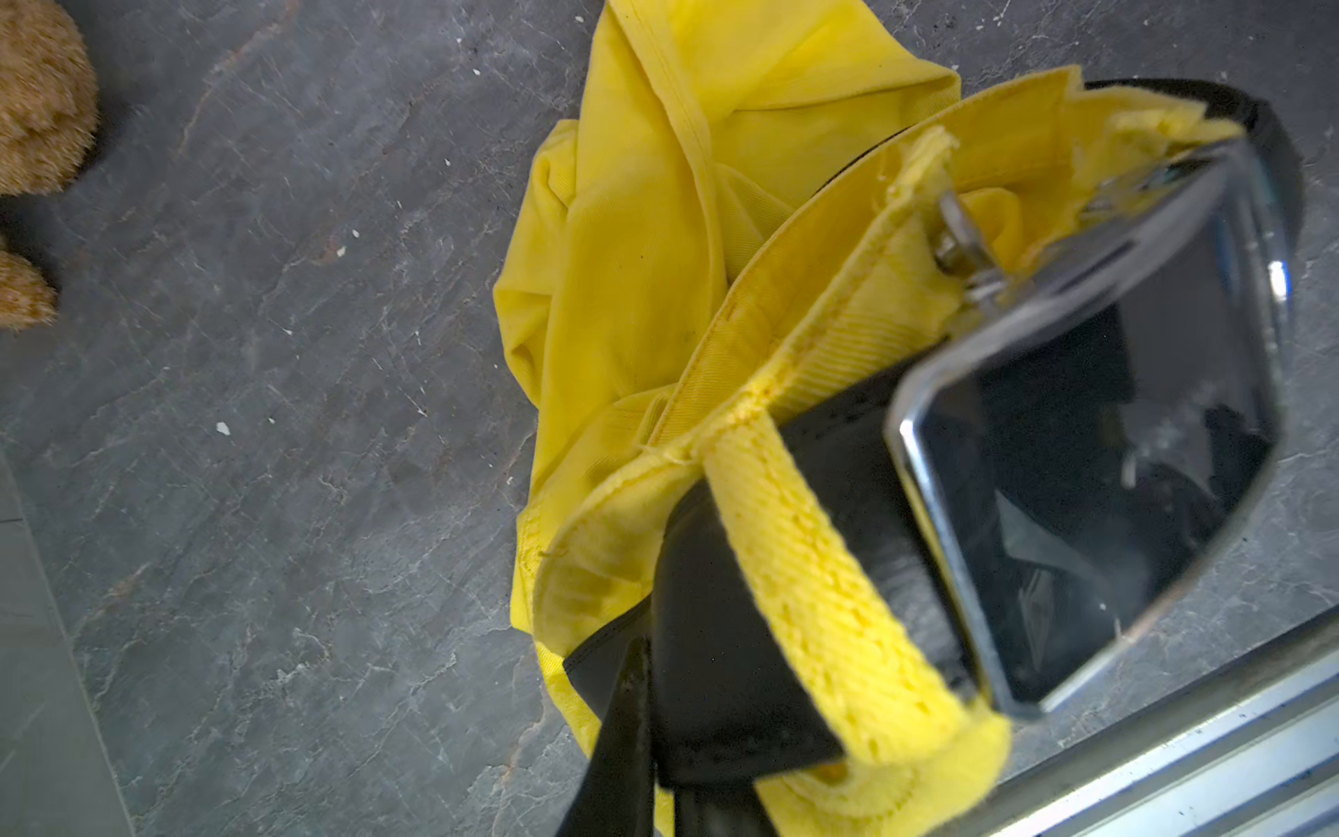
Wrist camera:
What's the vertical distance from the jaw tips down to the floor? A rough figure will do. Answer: To bring its tips level with the floor, the hand must descend 17 cm.
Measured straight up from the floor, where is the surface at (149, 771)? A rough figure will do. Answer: Measured up from the floor, the surface at (149, 771) is at 0 cm.
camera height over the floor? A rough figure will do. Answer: The lens's height over the floor is 27 cm.
